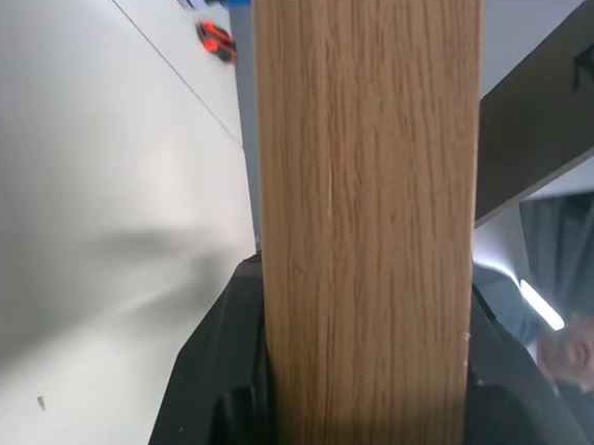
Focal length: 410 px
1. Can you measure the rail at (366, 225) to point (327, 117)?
1.5 cm
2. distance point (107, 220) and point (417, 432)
21.8 cm
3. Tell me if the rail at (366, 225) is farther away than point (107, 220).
No
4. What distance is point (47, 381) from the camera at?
16.9 cm
